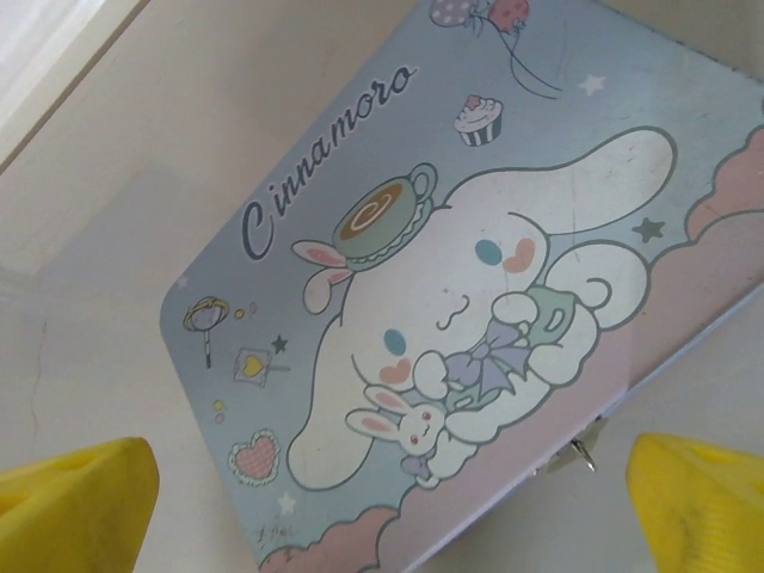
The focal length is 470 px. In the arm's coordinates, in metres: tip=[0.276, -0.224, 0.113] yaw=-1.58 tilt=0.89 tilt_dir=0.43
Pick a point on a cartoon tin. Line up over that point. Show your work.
Cartoon tin: pixel (479, 300)
Spot straight below the gripper: (440, 457)
Offset right in the picture ≈ 0.013 m
Offset up in the picture ≈ 0.038 m
Picture right, in the arm's axes = (cos(yaw), sin(yaw)) = (cos(-1.58), sin(-1.58)) = (-0.009, -1.000)
Picture up, in the arm's axes = (-sin(yaw), cos(yaw)) = (1.000, -0.009)
Move = offset right × picture right + offset up × picture up = 0.013 × (-0.009, -1.000) + 0.038 × (1.000, -0.009) = (0.038, -0.013) m
New position = tip + move = (0.276, -0.224) + (0.038, -0.013) = (0.314, -0.237) m
Length of the move = √(0.038² + (-0.013)²) = 0.040 m
Lined up already (within 0.02 m)? 0.040 ≥ 0.02, so no
